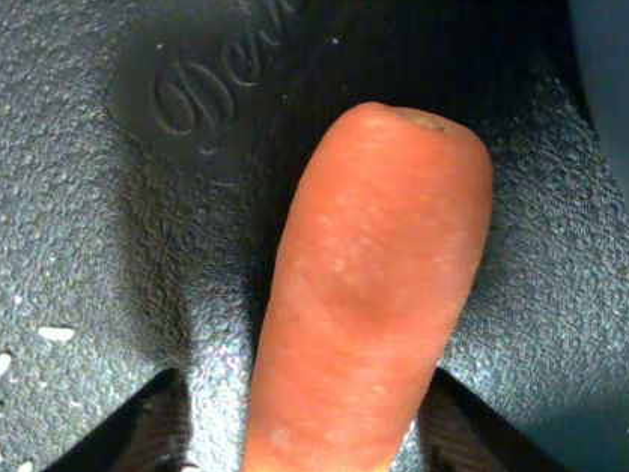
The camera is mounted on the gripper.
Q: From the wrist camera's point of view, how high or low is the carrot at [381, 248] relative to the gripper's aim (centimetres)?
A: 4.2 up
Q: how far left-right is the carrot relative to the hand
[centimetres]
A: 1.1 to the right
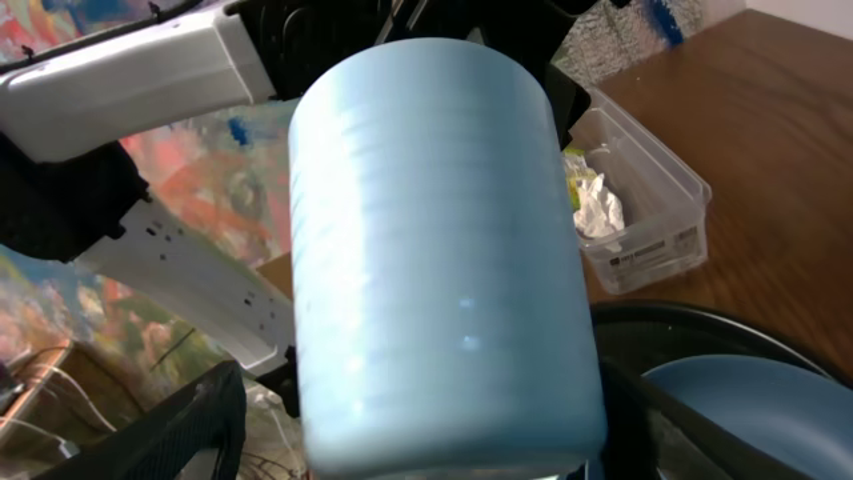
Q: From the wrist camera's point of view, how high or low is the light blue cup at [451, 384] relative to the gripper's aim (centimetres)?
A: 2.2 up
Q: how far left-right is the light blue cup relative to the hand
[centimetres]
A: 0.5 to the right
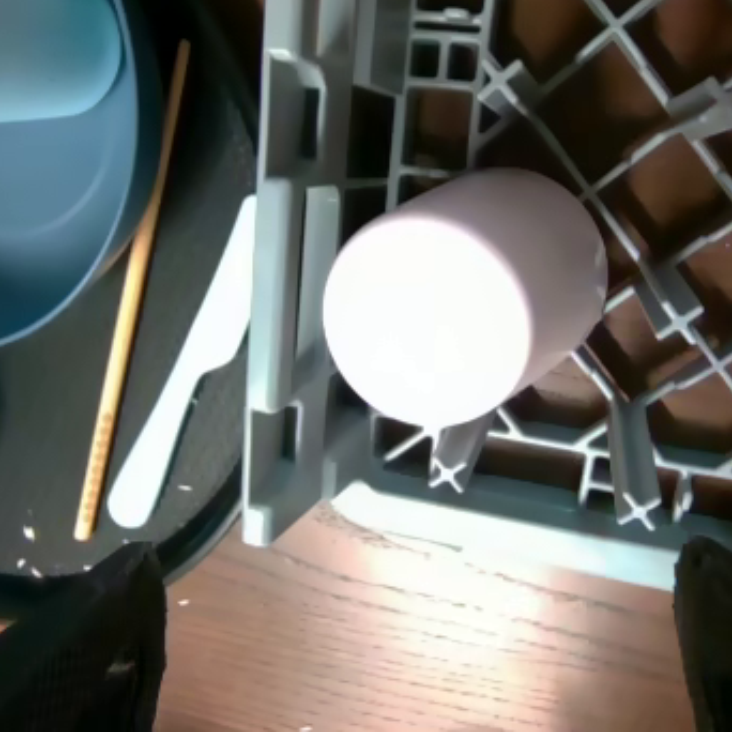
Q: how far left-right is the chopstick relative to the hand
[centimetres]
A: 12.6 to the left
